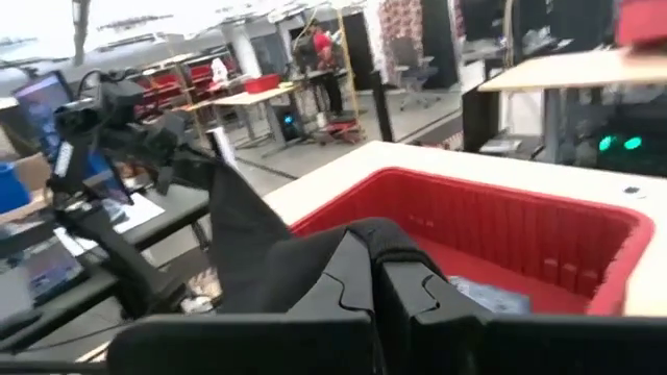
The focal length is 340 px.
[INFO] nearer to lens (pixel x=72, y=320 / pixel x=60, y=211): Pixel x=60, y=211
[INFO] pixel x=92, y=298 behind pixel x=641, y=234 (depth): 55.9 centimeters
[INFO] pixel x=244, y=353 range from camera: 3.5 centimeters
